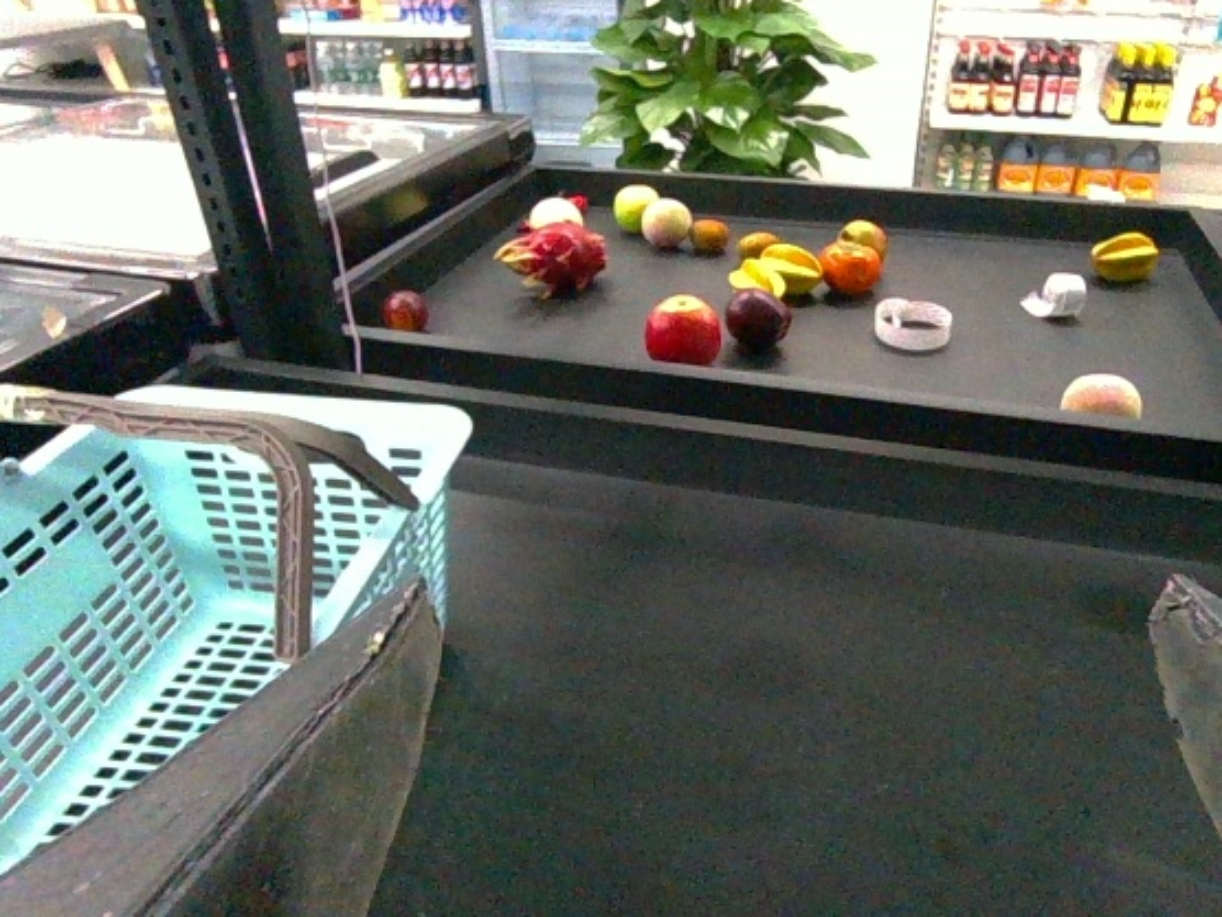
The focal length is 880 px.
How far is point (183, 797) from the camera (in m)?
0.066
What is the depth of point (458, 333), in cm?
111.1
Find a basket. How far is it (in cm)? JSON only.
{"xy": [130, 588], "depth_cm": 64.2}
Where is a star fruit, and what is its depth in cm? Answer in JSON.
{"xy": [1128, 258], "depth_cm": 121.7}
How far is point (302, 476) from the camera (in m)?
0.422
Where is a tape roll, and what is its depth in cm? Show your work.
Position in the image: (913, 324)
Edges: (873, 321), (951, 332)
Size in pixels = √((951 - 873)² + (332 - 321)²) = 79 px
Physical size ≈ 9.7 cm
Depth = focal length × physical size / size in pixels = 880 × 9.7 / 79 = 108.1 cm
